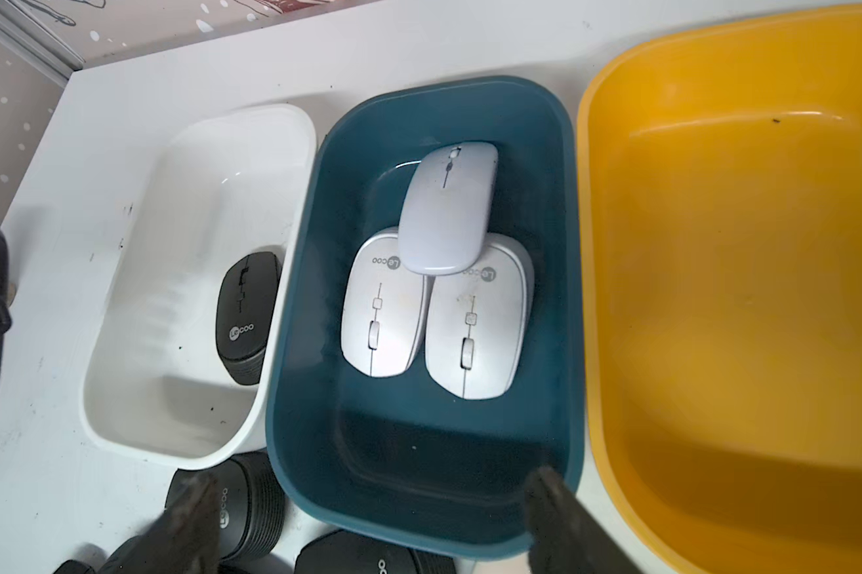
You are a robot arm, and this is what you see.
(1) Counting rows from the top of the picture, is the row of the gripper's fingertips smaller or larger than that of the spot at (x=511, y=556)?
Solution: Smaller
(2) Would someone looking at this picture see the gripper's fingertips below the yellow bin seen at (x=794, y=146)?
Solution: Yes
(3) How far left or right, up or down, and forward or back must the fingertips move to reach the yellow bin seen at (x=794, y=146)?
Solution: 9.6 inches right; 0.8 inches up; 7.6 inches forward
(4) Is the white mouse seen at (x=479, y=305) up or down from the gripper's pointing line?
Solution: Down
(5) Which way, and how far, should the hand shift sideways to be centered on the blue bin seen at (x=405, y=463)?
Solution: 0.7 inches right
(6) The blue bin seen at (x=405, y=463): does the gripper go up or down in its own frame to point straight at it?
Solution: Down
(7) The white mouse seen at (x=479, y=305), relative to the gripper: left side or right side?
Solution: Right
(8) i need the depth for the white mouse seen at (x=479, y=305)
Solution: Around 10.3 inches
